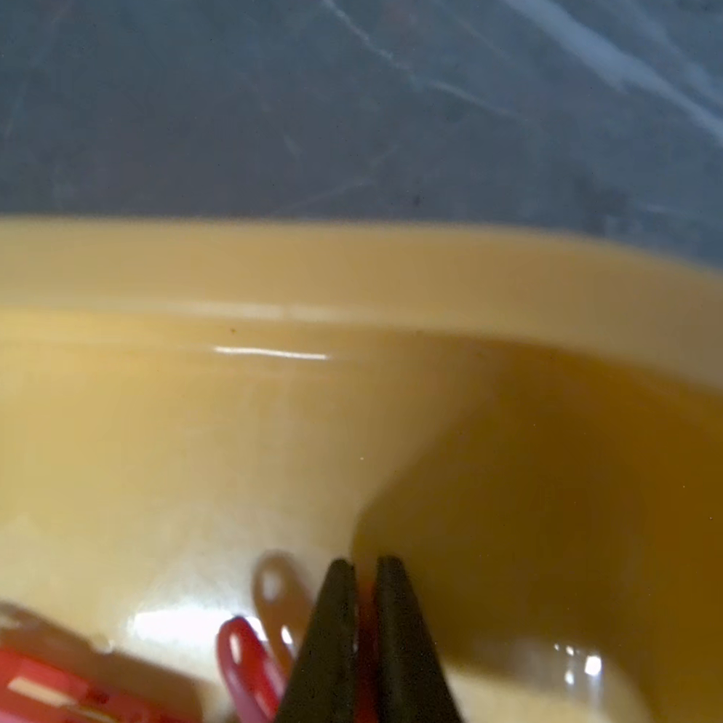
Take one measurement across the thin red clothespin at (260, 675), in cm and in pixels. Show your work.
Physical size: about 1.2 cm
Edges: (227, 688), (279, 668)
Size in the image = sqrt((279 - 227)^2 + (688 - 668)^2) = 56 px
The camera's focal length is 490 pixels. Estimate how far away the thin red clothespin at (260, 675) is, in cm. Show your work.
Distance from the camera = focal length * physical size / size in the image = 490 * 1.2 / 56 = 10.5 cm
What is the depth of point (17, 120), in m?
0.106
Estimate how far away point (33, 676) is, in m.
0.107
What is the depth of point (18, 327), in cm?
10.6
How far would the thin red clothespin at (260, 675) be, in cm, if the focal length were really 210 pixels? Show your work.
Distance from the camera = focal length * physical size / size in the image = 210 * 1.2 / 56 = 4.5 cm
